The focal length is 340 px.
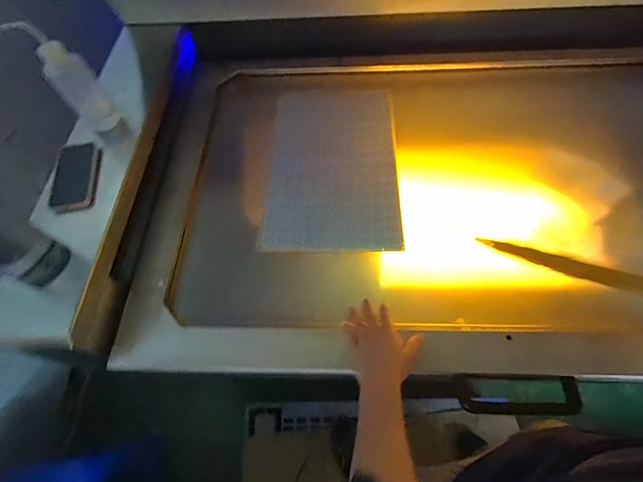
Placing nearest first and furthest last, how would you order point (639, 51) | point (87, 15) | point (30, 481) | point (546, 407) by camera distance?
1. point (546, 407)
2. point (87, 15)
3. point (639, 51)
4. point (30, 481)

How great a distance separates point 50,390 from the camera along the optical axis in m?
1.21

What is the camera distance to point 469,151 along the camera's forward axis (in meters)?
1.05

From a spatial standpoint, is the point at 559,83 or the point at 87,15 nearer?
the point at 87,15

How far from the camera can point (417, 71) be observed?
97.3 cm

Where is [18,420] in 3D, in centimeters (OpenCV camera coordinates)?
(-102.9, 61.2, 113.6)

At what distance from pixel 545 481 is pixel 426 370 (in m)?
0.25

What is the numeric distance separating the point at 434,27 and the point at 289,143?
577 mm

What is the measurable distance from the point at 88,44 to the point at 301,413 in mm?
1281

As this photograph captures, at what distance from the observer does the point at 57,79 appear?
0.65m

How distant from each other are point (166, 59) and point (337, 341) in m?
0.90

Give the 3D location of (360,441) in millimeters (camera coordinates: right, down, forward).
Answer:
(49, 254, 426)

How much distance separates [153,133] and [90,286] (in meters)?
0.41

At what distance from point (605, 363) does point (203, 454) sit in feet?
4.12

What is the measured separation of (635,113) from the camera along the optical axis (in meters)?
1.01

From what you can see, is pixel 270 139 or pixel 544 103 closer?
pixel 270 139

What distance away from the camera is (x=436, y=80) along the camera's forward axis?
3.255 ft

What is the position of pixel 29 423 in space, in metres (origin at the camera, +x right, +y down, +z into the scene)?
(-0.999, 0.626, 1.144)

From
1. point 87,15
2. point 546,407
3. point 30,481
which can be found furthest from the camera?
point 30,481

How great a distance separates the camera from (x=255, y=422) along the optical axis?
1.27 m

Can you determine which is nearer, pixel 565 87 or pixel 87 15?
pixel 87 15

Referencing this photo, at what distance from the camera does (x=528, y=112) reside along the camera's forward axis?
1066 mm

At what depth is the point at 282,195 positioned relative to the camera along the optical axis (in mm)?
784
